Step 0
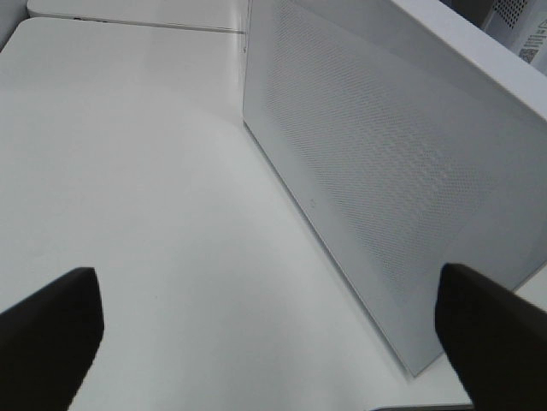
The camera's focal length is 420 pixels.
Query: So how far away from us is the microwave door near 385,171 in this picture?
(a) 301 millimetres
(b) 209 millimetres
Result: (a) 301 millimetres
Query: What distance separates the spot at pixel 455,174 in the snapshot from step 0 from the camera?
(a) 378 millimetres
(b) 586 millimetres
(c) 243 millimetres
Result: (c) 243 millimetres
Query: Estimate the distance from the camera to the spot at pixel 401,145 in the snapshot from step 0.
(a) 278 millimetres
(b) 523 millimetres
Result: (a) 278 millimetres
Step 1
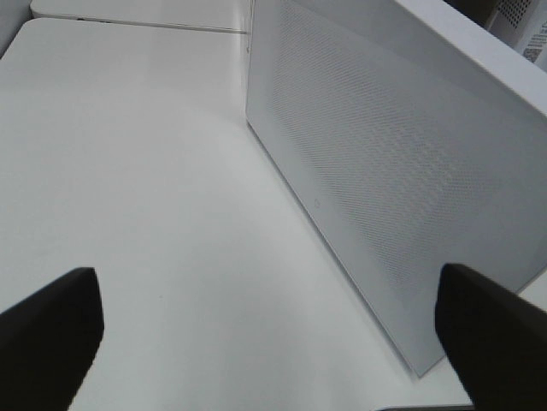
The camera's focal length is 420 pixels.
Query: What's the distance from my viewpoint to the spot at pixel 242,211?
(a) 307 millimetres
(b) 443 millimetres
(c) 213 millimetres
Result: (b) 443 millimetres
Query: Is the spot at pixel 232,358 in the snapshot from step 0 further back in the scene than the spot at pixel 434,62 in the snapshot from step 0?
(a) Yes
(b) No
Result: (a) Yes
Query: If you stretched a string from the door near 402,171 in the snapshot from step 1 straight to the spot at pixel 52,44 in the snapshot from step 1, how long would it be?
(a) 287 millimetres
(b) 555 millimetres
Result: (b) 555 millimetres
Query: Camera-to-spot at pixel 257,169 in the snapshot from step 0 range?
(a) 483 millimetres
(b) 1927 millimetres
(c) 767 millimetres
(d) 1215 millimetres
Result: (a) 483 millimetres
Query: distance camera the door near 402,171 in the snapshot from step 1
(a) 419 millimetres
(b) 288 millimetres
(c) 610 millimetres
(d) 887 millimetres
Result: (b) 288 millimetres
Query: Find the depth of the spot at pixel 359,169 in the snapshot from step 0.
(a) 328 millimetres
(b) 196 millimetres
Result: (a) 328 millimetres
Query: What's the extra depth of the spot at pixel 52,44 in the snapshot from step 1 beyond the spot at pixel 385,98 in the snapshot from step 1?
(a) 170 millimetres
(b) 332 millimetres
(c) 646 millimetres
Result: (b) 332 millimetres
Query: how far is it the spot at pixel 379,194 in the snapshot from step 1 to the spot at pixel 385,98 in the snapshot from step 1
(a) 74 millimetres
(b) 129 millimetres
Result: (a) 74 millimetres
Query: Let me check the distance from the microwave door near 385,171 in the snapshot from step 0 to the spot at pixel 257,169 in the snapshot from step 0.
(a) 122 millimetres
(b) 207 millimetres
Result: (b) 207 millimetres
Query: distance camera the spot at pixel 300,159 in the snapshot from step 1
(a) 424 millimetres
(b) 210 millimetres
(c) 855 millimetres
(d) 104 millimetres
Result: (a) 424 millimetres
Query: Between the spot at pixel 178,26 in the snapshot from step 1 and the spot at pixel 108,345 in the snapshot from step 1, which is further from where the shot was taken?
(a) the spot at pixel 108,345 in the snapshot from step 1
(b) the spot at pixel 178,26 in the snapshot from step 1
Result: (b) the spot at pixel 178,26 in the snapshot from step 1
